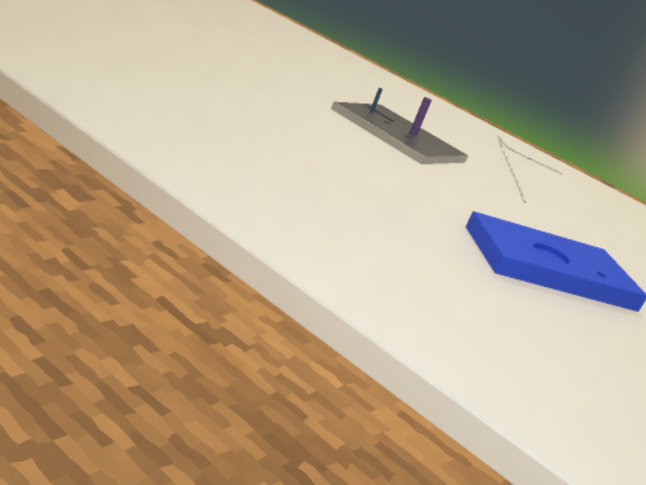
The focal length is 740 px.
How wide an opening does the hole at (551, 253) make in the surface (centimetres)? 4.1 centimeters
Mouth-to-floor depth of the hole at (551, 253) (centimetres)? 0.6 centimeters
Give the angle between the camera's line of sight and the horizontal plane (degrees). 23°
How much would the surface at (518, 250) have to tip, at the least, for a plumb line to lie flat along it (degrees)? 90°
